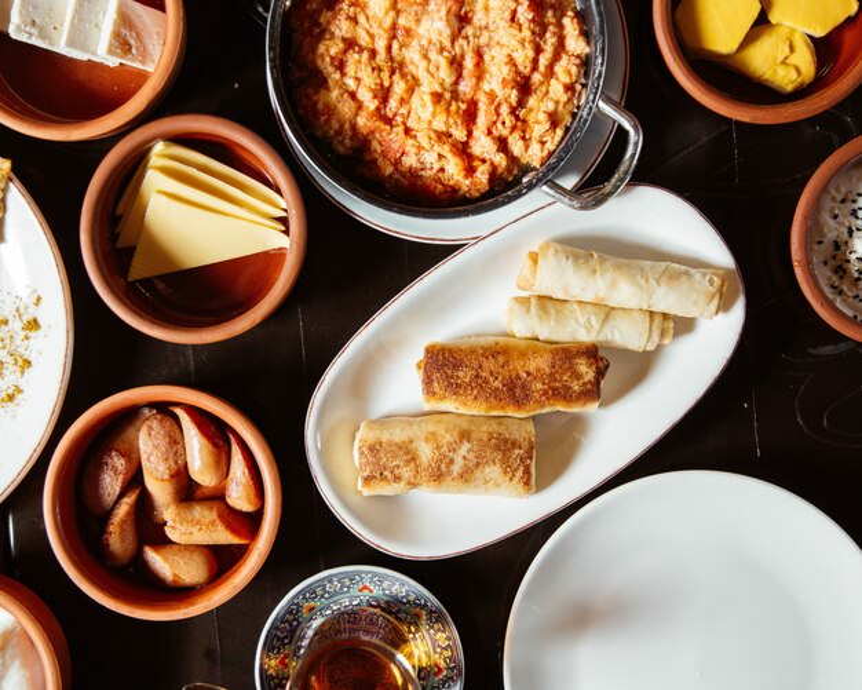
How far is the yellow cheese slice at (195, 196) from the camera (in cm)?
69.9
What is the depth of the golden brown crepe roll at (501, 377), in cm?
71.7
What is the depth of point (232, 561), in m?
0.71
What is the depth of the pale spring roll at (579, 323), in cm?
72.5
